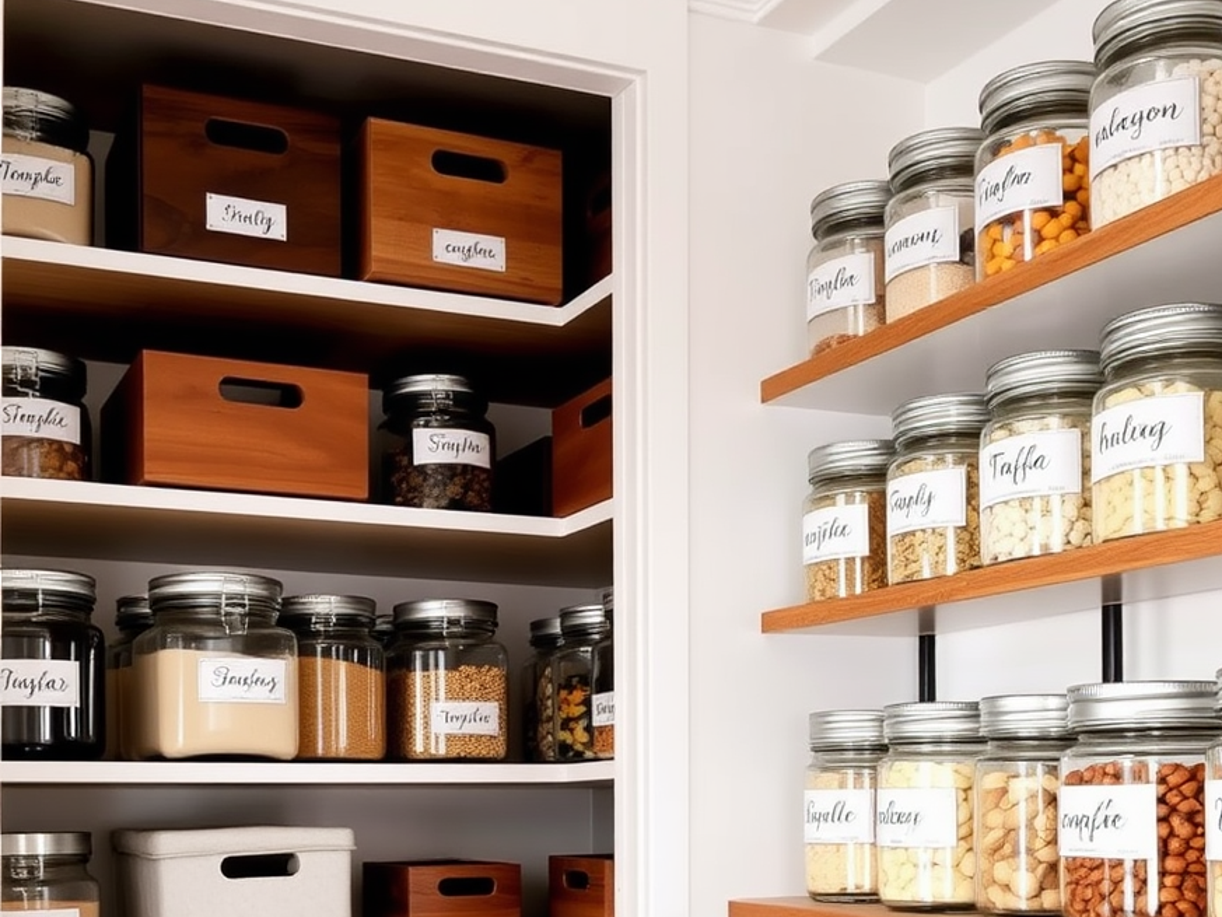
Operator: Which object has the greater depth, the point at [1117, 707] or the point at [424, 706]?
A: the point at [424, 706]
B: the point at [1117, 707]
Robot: A
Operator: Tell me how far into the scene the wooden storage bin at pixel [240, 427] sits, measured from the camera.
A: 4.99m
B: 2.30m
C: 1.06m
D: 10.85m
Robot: B
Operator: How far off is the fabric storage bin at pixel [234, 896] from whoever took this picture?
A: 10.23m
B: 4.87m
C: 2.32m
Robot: C
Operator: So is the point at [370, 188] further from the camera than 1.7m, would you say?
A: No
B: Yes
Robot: B
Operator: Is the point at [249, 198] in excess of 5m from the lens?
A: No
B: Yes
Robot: A
